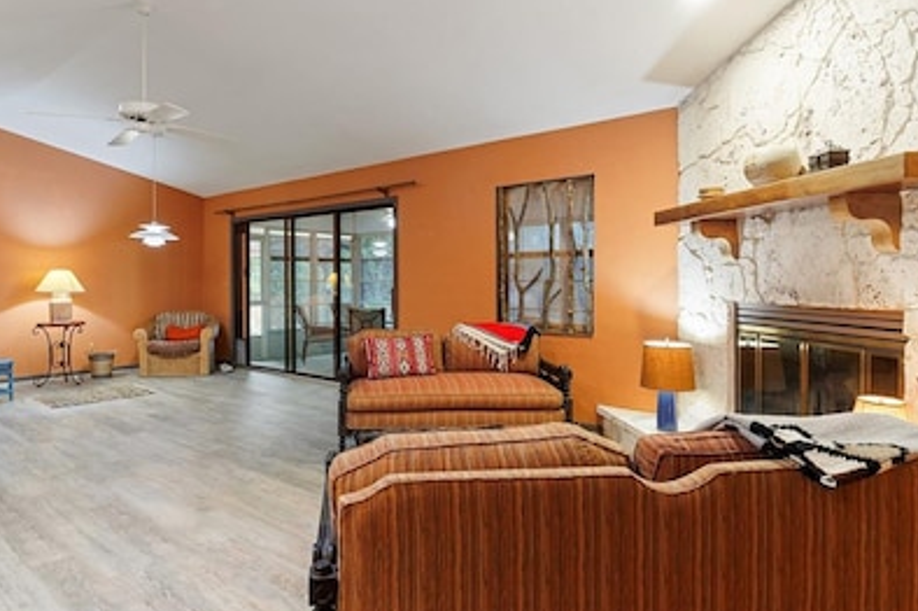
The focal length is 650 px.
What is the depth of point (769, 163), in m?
2.80
